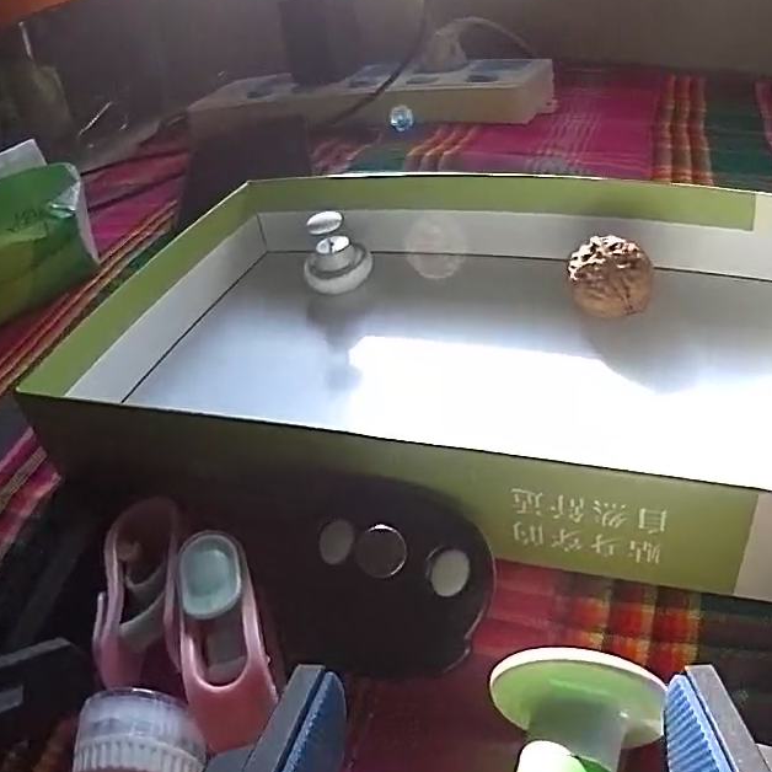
Q: To stack the white cap near x=137, y=752 on top of the walnut near x=609, y=269, which way across the picture must the white cap near x=137, y=752 be moved, left or right?
A: right
Q: Which statement about distance from the camera is false: the white cap near x=137, y=752 is nearer or the walnut near x=609, y=269 is nearer?
A: the walnut is nearer
Q: Two claims: the white cap near x=137, y=752 is to the left of the walnut near x=609, y=269, or the white cap near x=137, y=752 is to the right of the walnut near x=609, y=269, from the camera's view. Which direction appears in the true claim: left or right?
A: left
